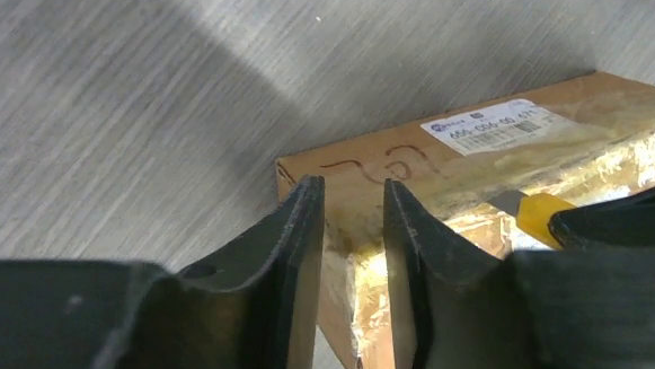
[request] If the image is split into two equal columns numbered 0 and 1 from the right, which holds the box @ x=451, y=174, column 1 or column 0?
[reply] column 0
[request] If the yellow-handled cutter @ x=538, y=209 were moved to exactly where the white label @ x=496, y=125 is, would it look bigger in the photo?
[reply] no
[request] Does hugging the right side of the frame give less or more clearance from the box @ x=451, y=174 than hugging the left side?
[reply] less
